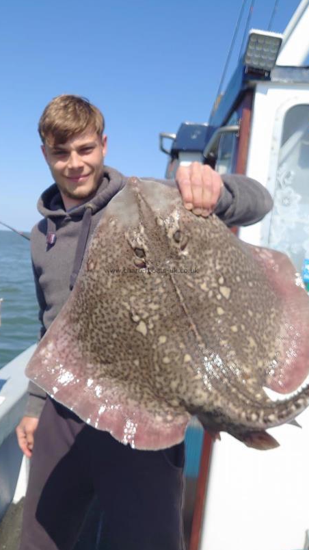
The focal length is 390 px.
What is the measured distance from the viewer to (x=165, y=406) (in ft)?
5.76

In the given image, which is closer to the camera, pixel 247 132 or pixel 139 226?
pixel 139 226

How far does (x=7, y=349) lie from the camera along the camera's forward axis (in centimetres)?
1305

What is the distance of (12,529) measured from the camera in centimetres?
413

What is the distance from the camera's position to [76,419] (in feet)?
8.02

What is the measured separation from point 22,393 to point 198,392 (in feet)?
11.7

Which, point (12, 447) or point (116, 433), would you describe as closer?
point (116, 433)

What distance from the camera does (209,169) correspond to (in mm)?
1886

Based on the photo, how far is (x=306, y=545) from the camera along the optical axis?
3076 mm

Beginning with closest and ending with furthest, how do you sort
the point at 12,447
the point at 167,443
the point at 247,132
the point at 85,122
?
1. the point at 167,443
2. the point at 85,122
3. the point at 247,132
4. the point at 12,447

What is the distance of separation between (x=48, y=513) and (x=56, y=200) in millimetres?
2087

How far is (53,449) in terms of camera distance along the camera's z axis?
2.53 meters

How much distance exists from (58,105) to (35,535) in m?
2.77

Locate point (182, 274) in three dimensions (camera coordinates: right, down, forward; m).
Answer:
(0.13, 0.00, 1.78)

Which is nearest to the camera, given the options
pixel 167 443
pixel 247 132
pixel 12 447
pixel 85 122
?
pixel 167 443

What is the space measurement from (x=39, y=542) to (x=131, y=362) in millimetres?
1683

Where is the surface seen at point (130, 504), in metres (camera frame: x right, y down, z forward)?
(-0.14, 1.34, 2.29)

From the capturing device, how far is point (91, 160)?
239cm

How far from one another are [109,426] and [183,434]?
0.33m

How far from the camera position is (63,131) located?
2.32 meters

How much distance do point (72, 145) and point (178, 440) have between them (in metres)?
1.74

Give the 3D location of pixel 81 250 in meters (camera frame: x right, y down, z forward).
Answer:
(-0.43, -0.15, 2.33)
